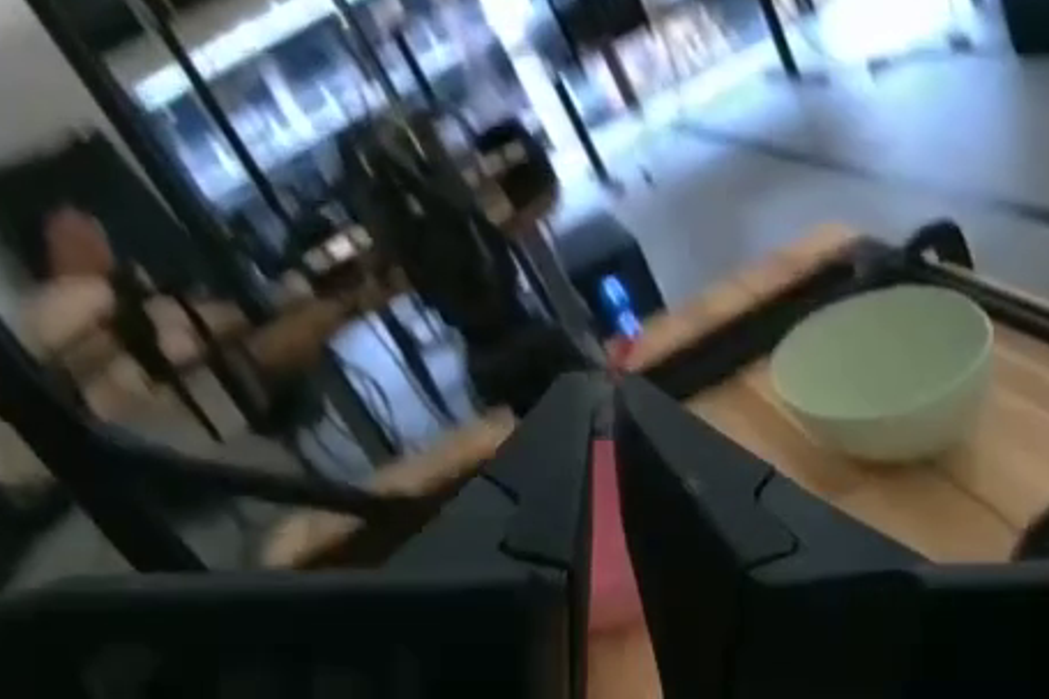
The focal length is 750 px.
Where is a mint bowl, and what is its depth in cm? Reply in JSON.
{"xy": [881, 370], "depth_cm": 57.5}
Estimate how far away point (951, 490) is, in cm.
49.0
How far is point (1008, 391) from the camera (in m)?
0.541
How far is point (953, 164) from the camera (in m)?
2.837
